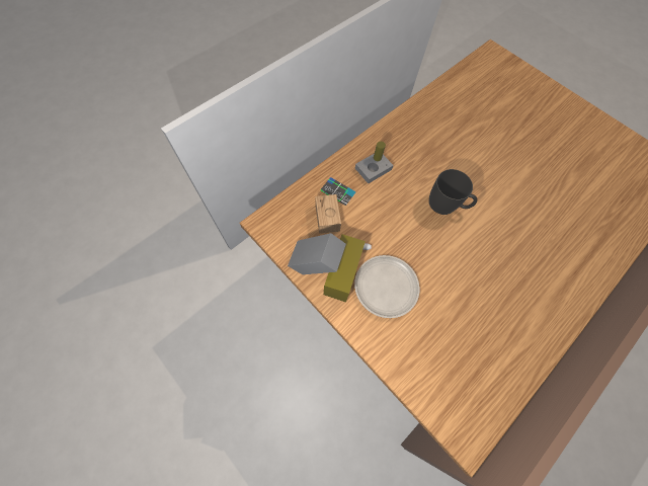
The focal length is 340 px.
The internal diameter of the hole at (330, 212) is 0.028 metres.
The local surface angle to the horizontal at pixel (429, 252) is 0°.
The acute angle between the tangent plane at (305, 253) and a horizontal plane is 50°.
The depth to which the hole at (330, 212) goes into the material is 0.007 metres.
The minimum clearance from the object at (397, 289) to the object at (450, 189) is 0.177 metres.
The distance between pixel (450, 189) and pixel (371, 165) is 0.229 metres.
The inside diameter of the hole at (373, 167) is 0.032 metres.
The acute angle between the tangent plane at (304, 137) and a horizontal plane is 90°.
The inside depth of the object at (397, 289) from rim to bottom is 0.010 metres.
